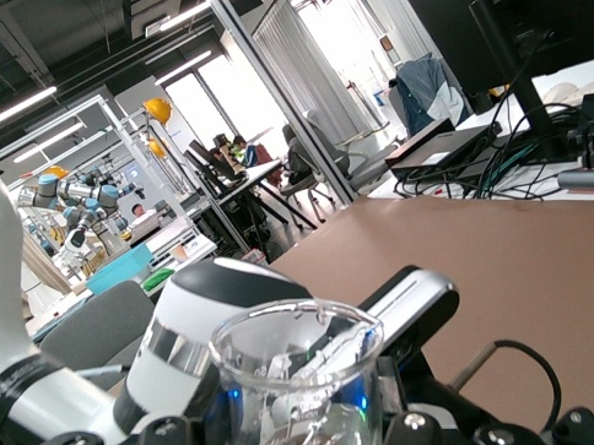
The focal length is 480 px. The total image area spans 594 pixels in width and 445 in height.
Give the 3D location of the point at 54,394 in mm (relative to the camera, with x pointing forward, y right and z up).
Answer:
(303, -146, -104)

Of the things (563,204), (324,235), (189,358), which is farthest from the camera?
(324,235)

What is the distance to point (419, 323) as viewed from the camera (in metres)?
0.221

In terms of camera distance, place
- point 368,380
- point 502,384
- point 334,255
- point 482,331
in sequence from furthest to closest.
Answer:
point 334,255, point 482,331, point 502,384, point 368,380

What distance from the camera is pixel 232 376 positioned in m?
0.136

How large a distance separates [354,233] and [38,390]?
90.9 centimetres

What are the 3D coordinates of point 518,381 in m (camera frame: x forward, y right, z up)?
(0.458, 0.220, -0.159)

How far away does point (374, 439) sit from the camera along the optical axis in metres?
0.137

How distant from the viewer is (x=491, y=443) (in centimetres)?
10.3

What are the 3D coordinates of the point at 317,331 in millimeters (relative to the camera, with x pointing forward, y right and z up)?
(163, 7, -37)

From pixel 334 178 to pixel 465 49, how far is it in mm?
537

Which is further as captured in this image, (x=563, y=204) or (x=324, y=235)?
(x=324, y=235)

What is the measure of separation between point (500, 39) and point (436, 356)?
0.585m

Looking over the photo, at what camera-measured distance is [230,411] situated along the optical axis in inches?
5.61

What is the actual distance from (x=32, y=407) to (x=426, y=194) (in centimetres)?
93.8

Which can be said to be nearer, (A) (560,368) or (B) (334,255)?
(A) (560,368)

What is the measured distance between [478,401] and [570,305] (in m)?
0.150

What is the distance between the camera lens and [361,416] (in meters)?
0.137

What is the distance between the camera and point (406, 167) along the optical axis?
1234 mm

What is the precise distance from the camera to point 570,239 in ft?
1.972

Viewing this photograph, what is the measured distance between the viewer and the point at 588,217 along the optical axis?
2.030ft

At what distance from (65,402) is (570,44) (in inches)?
35.13

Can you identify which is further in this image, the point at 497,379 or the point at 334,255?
the point at 334,255
